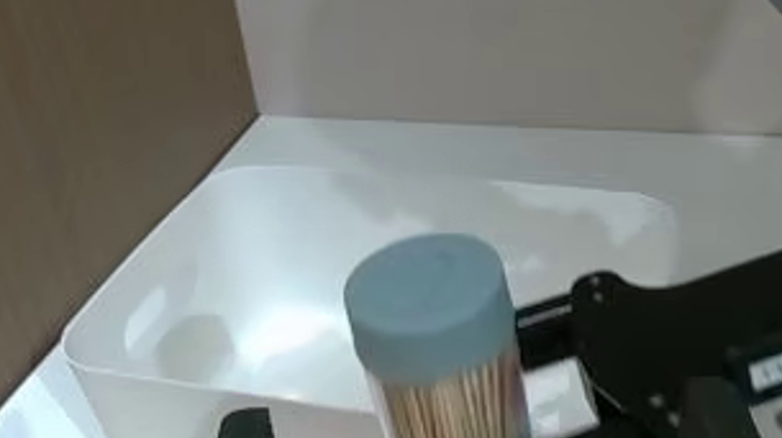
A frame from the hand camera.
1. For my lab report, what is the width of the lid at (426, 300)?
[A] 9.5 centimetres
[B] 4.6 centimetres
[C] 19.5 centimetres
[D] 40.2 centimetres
[B] 4.6 centimetres
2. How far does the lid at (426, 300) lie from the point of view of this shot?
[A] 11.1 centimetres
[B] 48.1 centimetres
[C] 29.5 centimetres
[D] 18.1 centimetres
[C] 29.5 centimetres
